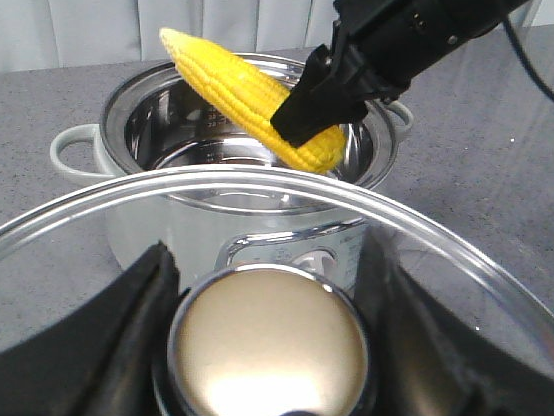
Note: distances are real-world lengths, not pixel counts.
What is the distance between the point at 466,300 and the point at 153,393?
404 mm

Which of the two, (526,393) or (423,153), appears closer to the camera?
(526,393)

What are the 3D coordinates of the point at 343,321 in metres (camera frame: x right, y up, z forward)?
(0.013, -0.022, 0.098)

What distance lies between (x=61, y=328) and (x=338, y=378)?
0.047 m

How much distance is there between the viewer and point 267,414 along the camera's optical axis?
0.276ft

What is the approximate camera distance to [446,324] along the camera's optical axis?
3.36 inches

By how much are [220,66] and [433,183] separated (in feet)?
1.029

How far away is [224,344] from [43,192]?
1.524ft

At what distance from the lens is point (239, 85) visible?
368 mm

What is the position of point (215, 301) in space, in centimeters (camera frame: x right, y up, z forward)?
(-1.2, -1.9, 9.9)

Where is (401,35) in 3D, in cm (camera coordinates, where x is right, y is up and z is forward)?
(7.3, 10.2, 28.4)

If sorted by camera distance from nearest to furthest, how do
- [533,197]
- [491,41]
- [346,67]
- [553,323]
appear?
[553,323] < [346,67] < [533,197] < [491,41]

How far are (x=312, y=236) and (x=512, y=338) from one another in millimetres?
213

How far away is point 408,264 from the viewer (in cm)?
46.0

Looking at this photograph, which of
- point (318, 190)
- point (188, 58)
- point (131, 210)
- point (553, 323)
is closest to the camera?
point (553, 323)

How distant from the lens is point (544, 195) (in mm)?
579

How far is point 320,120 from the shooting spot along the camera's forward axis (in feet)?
1.080

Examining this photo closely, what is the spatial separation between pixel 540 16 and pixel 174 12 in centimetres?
79.8

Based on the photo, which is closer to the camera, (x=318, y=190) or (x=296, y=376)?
(x=296, y=376)

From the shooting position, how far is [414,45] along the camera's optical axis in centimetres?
28.7

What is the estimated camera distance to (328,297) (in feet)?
0.335

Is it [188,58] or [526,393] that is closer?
[526,393]

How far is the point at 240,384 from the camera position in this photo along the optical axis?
0.088 meters
